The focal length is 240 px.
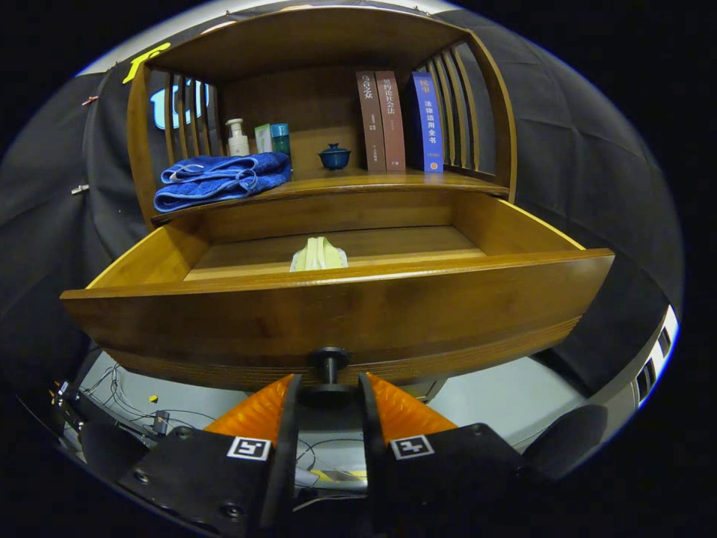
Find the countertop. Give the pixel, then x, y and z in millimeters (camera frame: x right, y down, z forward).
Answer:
(364, 181), at (10, -134, 308)

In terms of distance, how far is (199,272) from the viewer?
1.107 feet

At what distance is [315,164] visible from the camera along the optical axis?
0.565m

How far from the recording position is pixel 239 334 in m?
0.126

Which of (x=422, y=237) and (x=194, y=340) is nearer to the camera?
(x=194, y=340)

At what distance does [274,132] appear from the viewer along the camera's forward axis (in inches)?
16.17

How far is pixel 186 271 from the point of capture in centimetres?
33.0

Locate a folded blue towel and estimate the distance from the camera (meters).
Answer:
[222, 181], 0.258 meters

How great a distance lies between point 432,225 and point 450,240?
0.066 metres

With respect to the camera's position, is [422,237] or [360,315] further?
[422,237]

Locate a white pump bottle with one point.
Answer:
[235, 138]

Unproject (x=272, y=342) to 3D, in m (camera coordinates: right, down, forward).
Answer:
(-0.050, 0.049, 0.131)

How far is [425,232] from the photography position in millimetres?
425

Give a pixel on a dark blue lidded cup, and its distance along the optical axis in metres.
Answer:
[334, 156], 0.449 metres

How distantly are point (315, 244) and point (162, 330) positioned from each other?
0.216 m

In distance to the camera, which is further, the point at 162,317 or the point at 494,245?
the point at 494,245

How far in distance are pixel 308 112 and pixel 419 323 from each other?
0.617 metres

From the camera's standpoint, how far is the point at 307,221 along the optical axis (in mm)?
420

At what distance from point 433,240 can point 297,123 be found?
46.5cm

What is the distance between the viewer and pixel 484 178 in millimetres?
336

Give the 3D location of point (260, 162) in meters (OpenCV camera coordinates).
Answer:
(-0.127, -0.166, 0.281)
